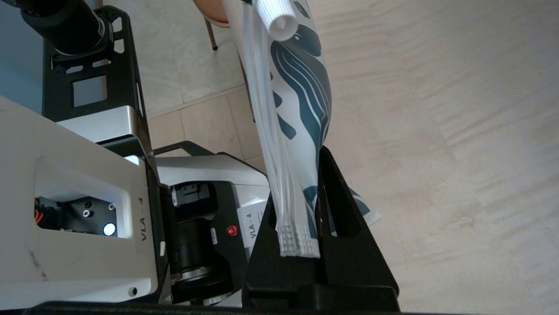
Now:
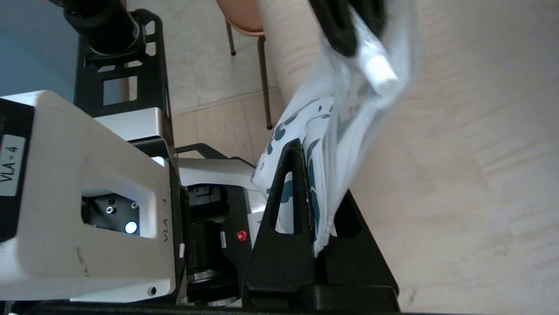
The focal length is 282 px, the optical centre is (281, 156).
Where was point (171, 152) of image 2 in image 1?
[147, 150]
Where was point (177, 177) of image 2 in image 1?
[156, 175]
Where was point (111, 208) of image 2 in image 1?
[87, 211]
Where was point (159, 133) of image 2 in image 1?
[132, 131]
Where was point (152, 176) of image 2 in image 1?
[125, 176]
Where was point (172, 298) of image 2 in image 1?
[155, 297]
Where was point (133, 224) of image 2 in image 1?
[111, 225]
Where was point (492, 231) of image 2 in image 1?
[459, 203]
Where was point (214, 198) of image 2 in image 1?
[203, 195]
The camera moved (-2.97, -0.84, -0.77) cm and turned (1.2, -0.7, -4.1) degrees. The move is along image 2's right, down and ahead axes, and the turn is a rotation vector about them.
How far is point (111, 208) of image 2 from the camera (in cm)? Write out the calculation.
Match in image 1: (87, 211)
Lens distortion: small
Corrected for the turn = (87, 211) rotated by (-1.2, 0.7, 4.1) degrees = (88, 203)
Disparity in x = 88 - 111 = -23 px
Pixels from centre = 88 - 281 = -193 px
Depth = (focal length × move right - pixels from centre × move ahead) / disparity = (282 × (-2.97) - (-193) × (-0.77)) / (-23) = (-837.54 - 148.61) / (-23) = -986.15 / (-23) = 42.9 cm
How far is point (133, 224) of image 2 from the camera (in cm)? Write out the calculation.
Match in image 1: (111, 225)
Lens distortion: small
Corrected for the turn = (111, 225) rotated by (-1.2, 0.7, 4.1) degrees = (110, 219)
Disparity in x = 110 - 133 = -23 px
Pixels from centre = 110 - 281 = -171 px
Depth = (focal length × move right - pixels from centre × move ahead) / disparity = (282 × (-2.97) - (-171) × (-0.77)) / (-23) = (-837.54 - 131.67) / (-23) = -969.21 / (-23) = 42.1 cm
